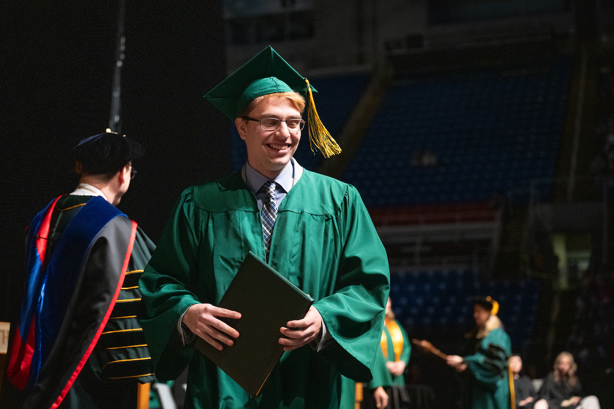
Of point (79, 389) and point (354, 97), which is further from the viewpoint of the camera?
point (354, 97)

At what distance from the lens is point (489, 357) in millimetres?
5764

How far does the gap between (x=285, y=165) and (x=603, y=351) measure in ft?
27.0

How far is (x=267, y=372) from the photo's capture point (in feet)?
4.97

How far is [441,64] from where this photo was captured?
55.5 ft

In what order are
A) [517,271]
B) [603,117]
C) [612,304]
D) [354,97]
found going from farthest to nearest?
[354,97], [603,117], [517,271], [612,304]

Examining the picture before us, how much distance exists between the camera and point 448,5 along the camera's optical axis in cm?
1718

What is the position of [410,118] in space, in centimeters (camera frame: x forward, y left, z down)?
(1556, -241, -201)

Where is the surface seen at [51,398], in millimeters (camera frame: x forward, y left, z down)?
(2204, 844, 641)

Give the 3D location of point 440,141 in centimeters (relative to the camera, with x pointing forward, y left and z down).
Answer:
(1440, -288, -136)

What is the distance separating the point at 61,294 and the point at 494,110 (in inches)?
544

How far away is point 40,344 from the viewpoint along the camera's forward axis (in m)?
2.23

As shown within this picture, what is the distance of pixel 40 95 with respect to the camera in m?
2.89

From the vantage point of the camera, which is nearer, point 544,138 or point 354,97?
point 544,138

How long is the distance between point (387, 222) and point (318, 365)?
11.0 meters

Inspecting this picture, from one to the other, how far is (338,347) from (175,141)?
1801 mm

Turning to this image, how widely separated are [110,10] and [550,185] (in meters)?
10.5

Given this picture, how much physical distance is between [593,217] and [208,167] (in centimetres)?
895

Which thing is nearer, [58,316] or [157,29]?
[58,316]

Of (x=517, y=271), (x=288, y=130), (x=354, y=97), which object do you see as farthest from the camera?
(x=354, y=97)

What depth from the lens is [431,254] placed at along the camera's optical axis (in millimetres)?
12029

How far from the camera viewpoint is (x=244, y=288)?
5.06ft

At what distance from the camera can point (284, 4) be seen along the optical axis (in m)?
17.5
